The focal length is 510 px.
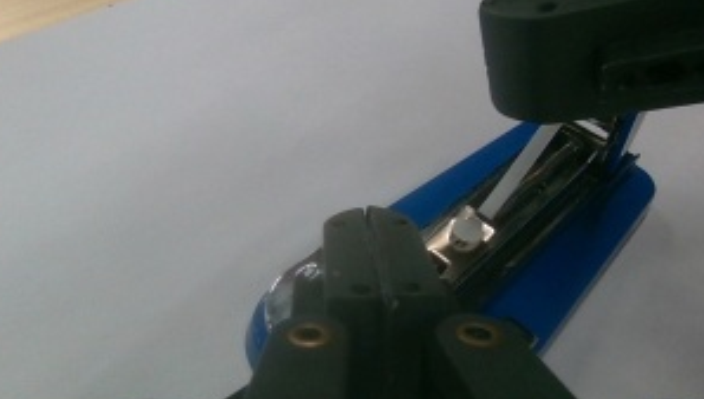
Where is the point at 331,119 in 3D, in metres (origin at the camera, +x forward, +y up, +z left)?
(0.191, 0.030, 0.008)

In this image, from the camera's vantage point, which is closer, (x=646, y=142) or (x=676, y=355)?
(x=676, y=355)

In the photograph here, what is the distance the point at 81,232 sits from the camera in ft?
0.475

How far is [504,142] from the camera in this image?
0.174 metres

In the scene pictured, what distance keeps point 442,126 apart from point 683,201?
3.32 inches

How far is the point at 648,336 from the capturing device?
0.143 meters

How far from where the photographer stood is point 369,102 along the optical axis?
0.200 metres

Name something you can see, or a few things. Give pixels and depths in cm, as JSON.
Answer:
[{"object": "blue stapler", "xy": [570, 241], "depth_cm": 14.6}]

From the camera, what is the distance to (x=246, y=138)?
17.9 centimetres

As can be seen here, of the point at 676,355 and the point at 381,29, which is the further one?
the point at 381,29

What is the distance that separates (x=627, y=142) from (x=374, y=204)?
7.4 centimetres

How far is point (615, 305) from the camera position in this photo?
149 mm

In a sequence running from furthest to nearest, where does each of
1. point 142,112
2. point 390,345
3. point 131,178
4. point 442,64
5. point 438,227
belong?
point 442,64 > point 142,112 > point 131,178 > point 438,227 > point 390,345

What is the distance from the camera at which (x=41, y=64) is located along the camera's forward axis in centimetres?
19.5

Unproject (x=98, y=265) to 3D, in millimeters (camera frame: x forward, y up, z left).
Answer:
(138, -18, 71)

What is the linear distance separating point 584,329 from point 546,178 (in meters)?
0.043

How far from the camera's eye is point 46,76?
0.623ft

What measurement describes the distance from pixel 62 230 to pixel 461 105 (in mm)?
148
